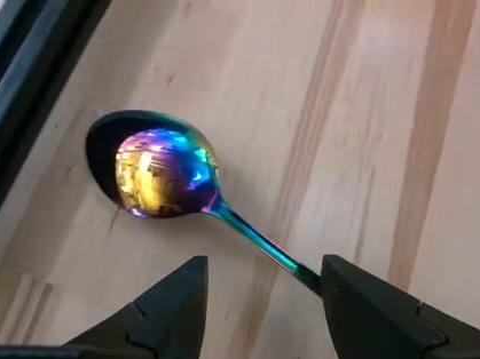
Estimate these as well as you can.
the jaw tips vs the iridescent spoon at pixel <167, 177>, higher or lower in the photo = lower
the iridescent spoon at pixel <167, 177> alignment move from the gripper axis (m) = 0.030 to the left and 0.028 up
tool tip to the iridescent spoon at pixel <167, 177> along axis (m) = 0.006
